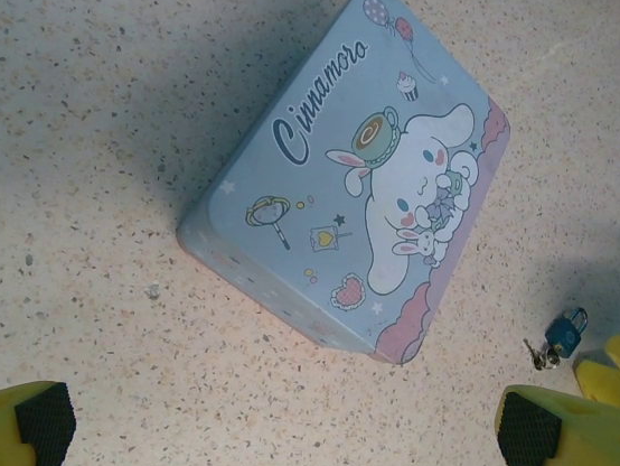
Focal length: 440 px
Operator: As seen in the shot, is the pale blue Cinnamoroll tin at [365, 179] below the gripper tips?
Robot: no
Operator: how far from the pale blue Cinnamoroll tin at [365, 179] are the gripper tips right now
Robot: 5.8 in
